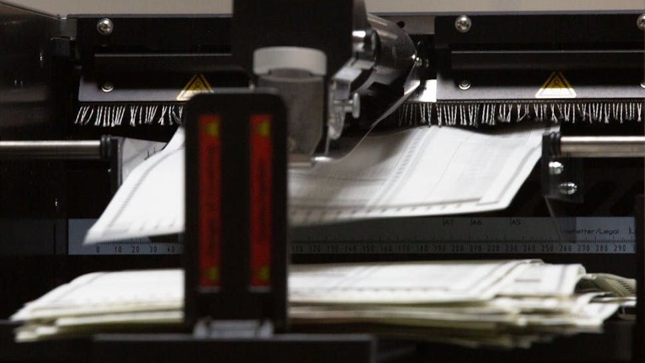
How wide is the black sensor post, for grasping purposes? 1.7 in
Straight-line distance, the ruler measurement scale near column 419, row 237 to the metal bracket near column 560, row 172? 4.7 in
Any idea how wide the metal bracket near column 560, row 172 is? 0.9 in
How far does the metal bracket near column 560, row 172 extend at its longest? 1.6 in
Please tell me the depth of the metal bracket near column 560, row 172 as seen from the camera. 30.2 in
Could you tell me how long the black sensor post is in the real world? 4.1 in
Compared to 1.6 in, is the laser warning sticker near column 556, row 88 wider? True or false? False
